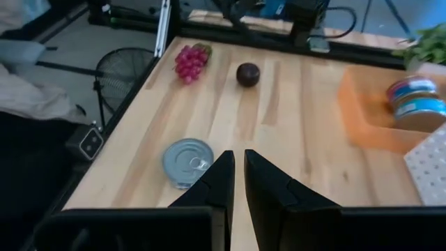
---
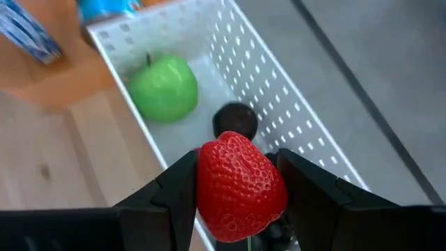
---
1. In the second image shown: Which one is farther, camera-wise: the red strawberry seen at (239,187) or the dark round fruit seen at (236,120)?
The dark round fruit.
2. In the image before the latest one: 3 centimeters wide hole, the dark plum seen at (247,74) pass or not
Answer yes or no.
No.
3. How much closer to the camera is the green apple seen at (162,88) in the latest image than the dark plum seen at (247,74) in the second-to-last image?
27.2 centimeters.
